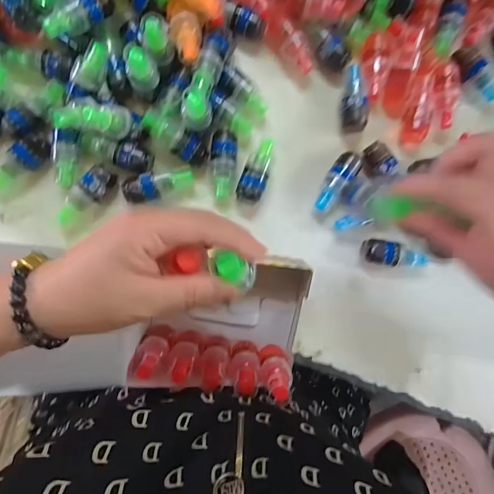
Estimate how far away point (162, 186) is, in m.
0.362
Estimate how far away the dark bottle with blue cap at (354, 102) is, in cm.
40.5
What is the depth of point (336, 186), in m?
0.386
